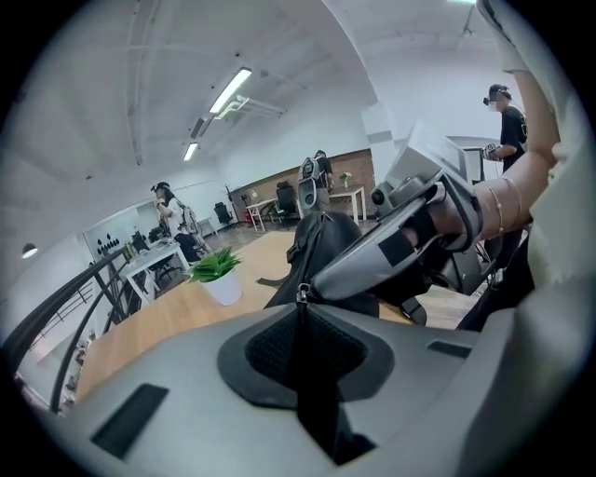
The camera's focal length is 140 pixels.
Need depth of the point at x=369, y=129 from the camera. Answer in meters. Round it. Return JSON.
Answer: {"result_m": 1.8}
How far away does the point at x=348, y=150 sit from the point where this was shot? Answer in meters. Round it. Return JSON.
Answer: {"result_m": 2.3}
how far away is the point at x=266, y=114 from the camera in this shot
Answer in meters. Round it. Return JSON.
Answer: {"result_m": 2.5}
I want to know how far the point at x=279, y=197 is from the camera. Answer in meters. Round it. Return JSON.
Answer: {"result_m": 3.5}
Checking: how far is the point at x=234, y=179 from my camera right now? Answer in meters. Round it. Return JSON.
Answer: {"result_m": 4.4}
